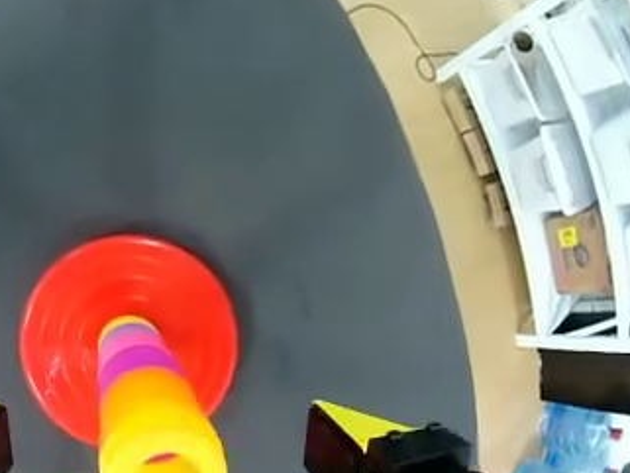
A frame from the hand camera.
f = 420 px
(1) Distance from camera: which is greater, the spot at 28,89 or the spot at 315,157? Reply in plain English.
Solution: The farther one is the spot at 315,157.
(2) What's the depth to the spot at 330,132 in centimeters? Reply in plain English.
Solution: 40.6 cm, roughly.
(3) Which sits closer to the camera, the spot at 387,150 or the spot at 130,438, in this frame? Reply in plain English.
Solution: The spot at 130,438 is closer.
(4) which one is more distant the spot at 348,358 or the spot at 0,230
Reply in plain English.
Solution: the spot at 348,358
